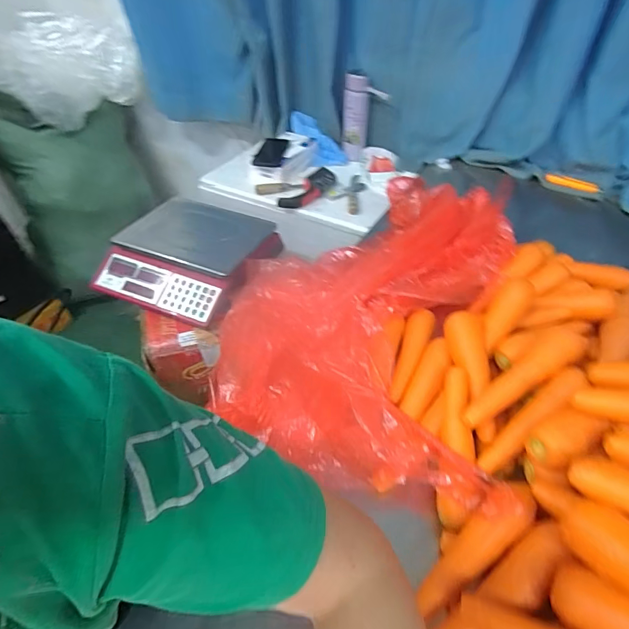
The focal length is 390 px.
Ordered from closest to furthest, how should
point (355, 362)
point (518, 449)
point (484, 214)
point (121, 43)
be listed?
point (518, 449)
point (355, 362)
point (484, 214)
point (121, 43)

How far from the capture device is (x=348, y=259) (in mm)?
690

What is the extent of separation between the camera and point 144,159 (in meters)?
1.657

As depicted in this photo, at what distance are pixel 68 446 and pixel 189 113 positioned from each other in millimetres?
1566

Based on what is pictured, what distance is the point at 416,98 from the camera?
109.5 centimetres

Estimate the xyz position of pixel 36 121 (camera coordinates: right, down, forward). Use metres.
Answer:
(-0.878, -0.624, 1.398)

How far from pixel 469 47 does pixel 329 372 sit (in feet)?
3.233

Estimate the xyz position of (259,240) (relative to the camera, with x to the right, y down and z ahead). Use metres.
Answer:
(-0.113, -0.166, 0.903)

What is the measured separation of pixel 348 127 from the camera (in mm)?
1188

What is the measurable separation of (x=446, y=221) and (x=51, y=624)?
0.663m

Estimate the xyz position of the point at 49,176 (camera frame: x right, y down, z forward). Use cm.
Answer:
(-89.0, -47.2, 147.9)

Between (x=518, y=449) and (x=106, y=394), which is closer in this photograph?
(x=106, y=394)

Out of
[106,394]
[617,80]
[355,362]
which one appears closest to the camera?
[106,394]

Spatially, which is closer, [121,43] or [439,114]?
[439,114]

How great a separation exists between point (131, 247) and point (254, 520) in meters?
0.810

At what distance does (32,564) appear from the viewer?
0.153 metres

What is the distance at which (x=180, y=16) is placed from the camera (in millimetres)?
1390

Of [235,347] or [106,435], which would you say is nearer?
[106,435]

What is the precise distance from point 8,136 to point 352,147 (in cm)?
114.0

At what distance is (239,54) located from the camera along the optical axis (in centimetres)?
133.4

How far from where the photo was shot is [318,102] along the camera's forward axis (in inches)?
49.50

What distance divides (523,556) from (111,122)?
6.038 ft

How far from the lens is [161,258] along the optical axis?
0.886m
